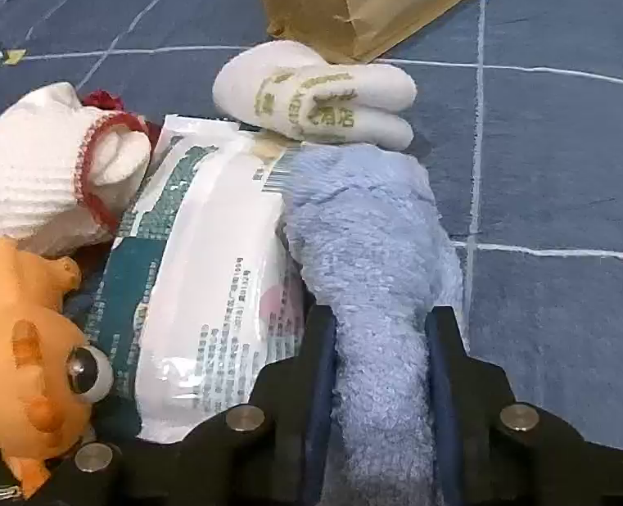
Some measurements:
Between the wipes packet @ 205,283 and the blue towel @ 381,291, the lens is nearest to the blue towel.
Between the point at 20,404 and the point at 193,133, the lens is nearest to the point at 20,404.
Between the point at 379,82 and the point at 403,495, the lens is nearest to the point at 403,495.
